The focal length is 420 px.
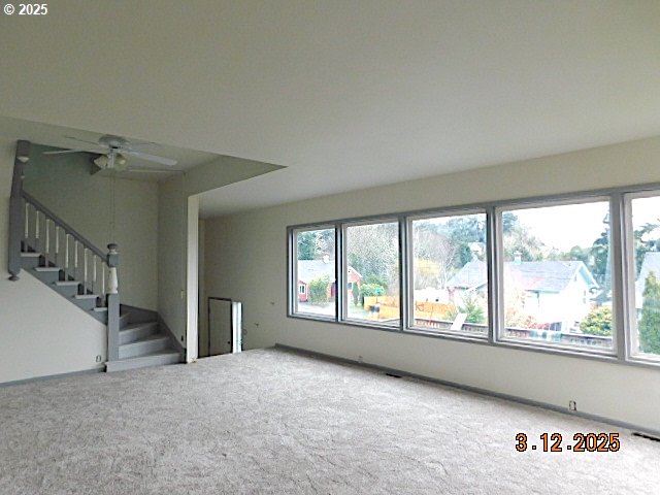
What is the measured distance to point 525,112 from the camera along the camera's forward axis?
3049 mm

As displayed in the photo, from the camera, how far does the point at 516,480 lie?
279cm

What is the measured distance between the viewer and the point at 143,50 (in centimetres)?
213

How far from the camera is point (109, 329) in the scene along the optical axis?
5938mm

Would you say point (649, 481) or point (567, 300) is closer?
point (649, 481)

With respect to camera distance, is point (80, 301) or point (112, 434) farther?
point (80, 301)

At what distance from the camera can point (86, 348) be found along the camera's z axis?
5770 millimetres

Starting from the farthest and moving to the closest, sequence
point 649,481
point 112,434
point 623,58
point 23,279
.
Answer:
1. point 23,279
2. point 112,434
3. point 649,481
4. point 623,58

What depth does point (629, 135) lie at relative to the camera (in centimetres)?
356

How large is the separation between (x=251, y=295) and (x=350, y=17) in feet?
21.8

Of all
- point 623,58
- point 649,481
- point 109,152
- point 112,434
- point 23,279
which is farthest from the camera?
point 23,279

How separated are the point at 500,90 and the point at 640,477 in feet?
8.98

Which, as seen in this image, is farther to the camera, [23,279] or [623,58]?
[23,279]

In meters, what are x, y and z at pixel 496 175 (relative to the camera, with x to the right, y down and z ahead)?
(1.82, -0.79, 4.61)

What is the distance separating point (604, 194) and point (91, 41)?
4.15 metres

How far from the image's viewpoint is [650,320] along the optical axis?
145 inches

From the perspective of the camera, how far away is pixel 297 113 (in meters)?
3.08

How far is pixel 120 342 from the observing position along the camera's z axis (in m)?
6.21

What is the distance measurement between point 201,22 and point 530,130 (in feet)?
8.86

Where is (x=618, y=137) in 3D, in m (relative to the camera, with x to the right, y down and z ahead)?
(2.47, -0.94, 3.61)

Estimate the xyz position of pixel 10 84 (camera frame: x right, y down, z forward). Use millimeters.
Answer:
(-1884, -965, 2484)

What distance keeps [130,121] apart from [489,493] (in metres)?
3.56

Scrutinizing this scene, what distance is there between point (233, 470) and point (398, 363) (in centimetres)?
303
